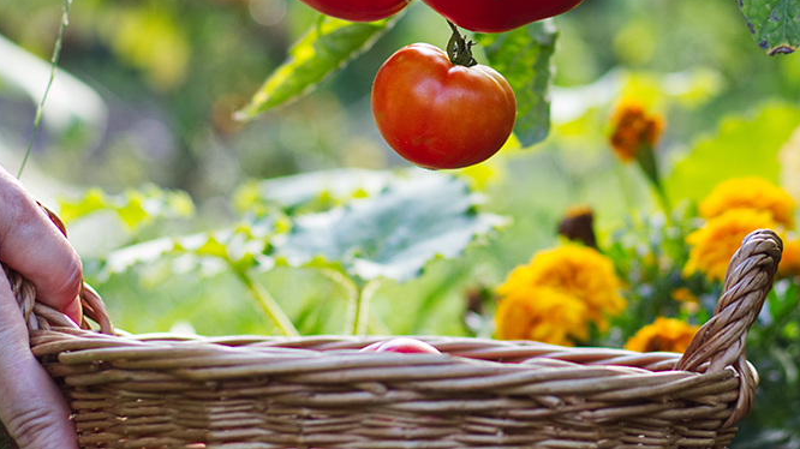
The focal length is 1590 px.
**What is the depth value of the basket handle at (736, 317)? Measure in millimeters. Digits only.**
612

